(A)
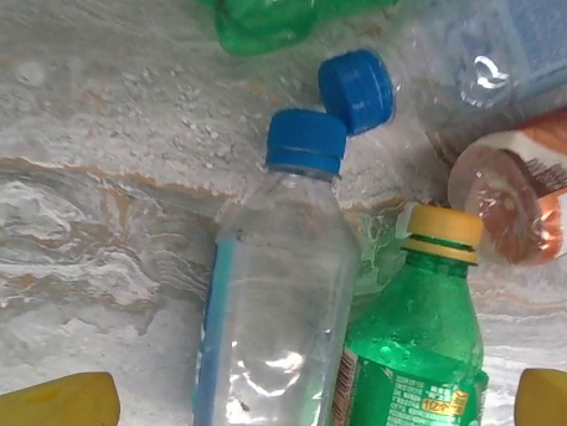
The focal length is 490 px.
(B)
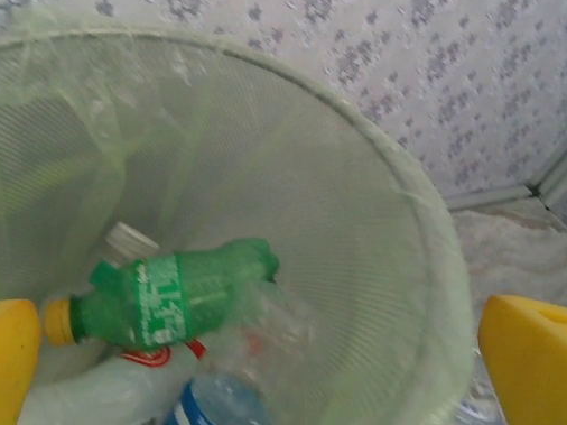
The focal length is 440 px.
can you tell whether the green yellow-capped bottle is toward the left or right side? left
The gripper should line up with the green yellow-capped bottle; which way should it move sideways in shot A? right
